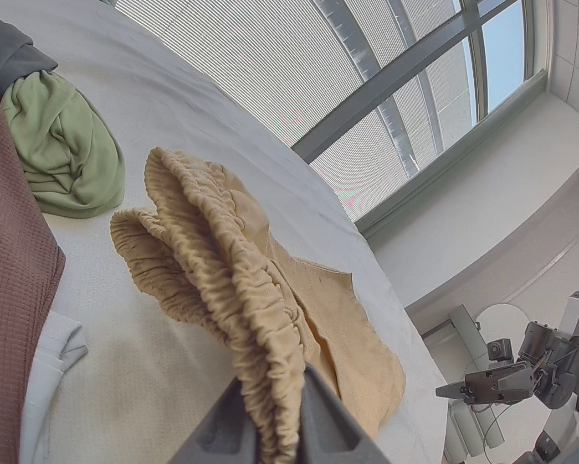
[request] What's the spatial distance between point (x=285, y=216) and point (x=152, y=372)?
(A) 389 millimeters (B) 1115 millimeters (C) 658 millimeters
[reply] A
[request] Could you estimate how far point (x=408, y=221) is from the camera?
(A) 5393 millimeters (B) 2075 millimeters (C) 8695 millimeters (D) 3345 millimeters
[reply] B
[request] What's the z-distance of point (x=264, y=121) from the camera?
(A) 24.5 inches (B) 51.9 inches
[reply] B
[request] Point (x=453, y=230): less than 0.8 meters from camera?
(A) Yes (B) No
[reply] B
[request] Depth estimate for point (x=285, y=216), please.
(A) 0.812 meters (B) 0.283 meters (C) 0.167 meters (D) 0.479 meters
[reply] D
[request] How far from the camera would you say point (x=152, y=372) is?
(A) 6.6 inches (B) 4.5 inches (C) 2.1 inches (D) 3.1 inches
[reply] B
